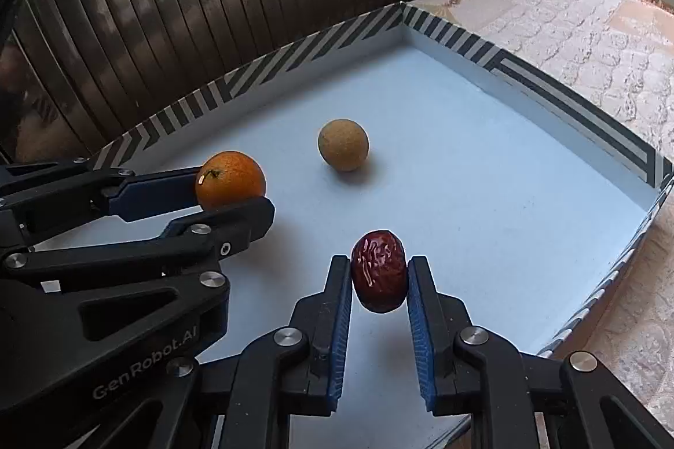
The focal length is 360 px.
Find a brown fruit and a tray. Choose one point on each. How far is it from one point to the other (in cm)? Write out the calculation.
Brown fruit: pixel (376, 261), depth ≈ 11.4 cm
Tray: pixel (528, 196), depth ≈ 17.2 cm
Difference across the image ≈ 8.1 cm
Depth difference = 17.2 − 11.4 = 5.8 cm
Straight-line distance = √(difference across the image² + depth difference²) = √(8.1² + 5.8²) = 10.0 cm
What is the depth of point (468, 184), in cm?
18.1
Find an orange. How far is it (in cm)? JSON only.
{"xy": [229, 177], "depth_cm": 14.3}
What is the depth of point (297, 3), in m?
0.382
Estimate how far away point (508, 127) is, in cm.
20.5
